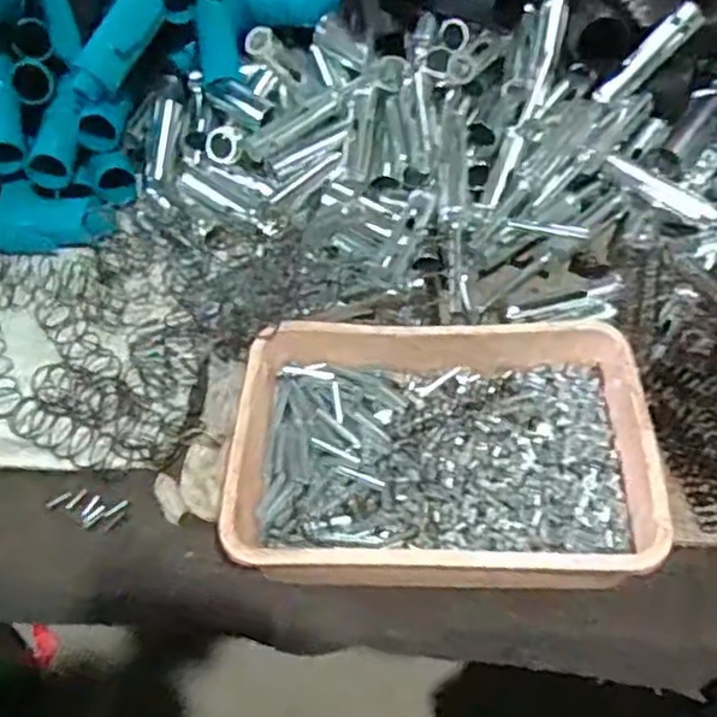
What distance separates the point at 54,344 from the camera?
0.46 m

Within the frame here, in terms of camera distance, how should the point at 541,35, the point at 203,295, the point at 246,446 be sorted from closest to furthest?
1. the point at 246,446
2. the point at 203,295
3. the point at 541,35

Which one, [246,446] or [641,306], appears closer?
[246,446]

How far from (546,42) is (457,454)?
292 mm

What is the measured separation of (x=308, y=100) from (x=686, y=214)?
0.26m

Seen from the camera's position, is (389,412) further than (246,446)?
Yes

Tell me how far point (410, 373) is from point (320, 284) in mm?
76

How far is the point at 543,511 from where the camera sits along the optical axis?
0.37 m

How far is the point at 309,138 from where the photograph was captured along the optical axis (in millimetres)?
515

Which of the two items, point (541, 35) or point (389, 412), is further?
point (541, 35)

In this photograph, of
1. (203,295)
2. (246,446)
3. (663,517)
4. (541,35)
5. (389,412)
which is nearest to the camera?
(663,517)

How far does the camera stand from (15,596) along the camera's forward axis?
390mm

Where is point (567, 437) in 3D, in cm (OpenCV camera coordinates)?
(10.8, 4.1, 39.1)

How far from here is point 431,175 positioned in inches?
18.68

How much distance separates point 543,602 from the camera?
0.35 meters

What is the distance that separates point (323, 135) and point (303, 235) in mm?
90

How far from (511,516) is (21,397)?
0.28 m

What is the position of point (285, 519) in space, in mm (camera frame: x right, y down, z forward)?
(-36, 79, 371)

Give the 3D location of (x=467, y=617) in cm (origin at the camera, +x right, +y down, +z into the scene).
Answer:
(5.1, 12.1, 35.4)

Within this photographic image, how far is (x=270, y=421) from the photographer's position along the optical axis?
1.311ft

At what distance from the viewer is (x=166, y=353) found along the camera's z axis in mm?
446

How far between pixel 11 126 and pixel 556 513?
17.08 inches

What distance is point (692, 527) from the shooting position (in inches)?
14.61
